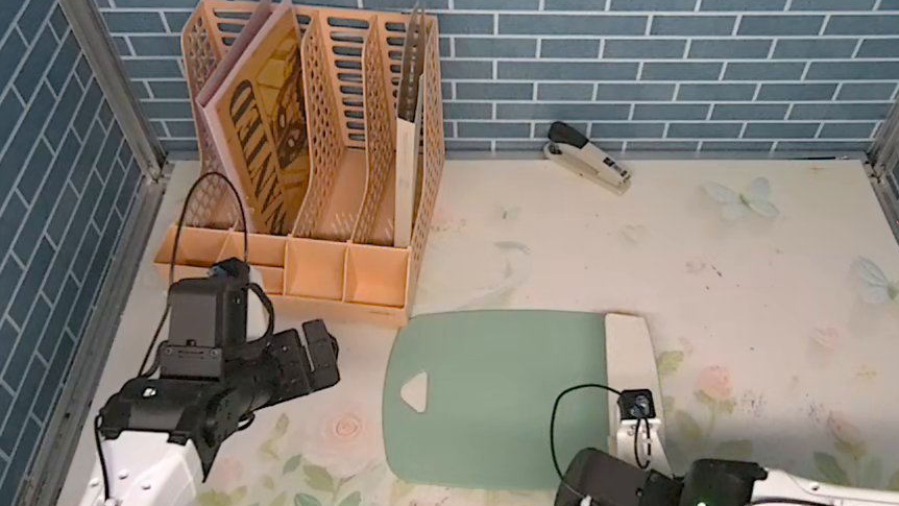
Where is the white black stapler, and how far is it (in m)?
(565, 145), 1.197 m
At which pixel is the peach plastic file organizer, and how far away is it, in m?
(339, 253), 0.998 m
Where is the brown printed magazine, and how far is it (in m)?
(254, 106), 0.954 m
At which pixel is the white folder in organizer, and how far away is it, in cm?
(405, 126), 85.2 cm
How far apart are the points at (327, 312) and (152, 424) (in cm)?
47.4
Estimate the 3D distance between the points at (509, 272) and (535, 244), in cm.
6.6
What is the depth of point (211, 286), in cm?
62.4
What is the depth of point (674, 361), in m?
1.002
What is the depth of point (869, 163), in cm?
126.4
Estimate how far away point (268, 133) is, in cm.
100.1
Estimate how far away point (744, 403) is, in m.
0.966
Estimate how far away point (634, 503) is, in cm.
61.4
